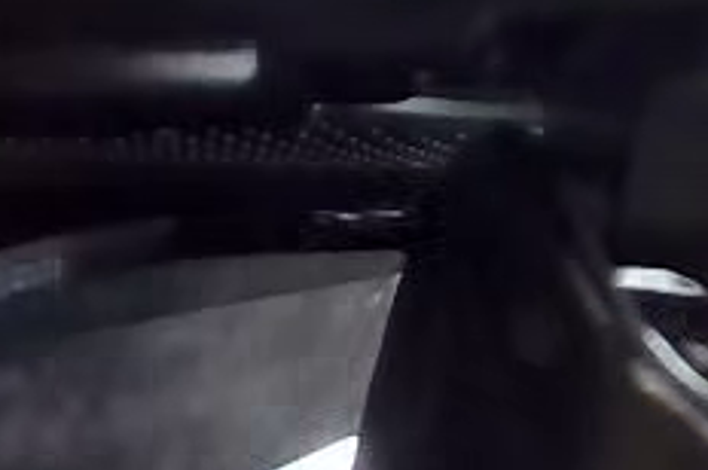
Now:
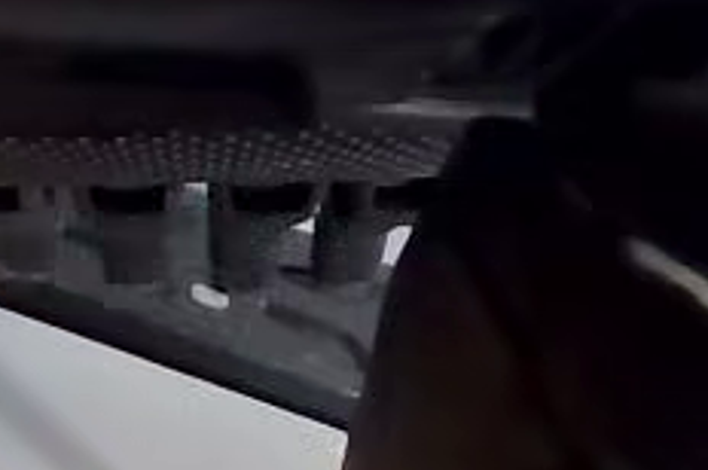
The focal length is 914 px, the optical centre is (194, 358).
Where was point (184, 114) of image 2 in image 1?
on the gripper
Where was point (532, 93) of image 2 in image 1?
on the gripper
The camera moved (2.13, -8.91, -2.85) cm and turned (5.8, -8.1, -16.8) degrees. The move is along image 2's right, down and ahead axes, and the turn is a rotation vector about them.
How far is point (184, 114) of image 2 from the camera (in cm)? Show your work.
Match in image 1: it moves with the camera, so can't triangulate
Depth by eye ≈ 6.3 cm
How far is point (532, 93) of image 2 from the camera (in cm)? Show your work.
Match in image 1: it moves with the camera, so can't triangulate
Depth by eye ≈ 5.8 cm
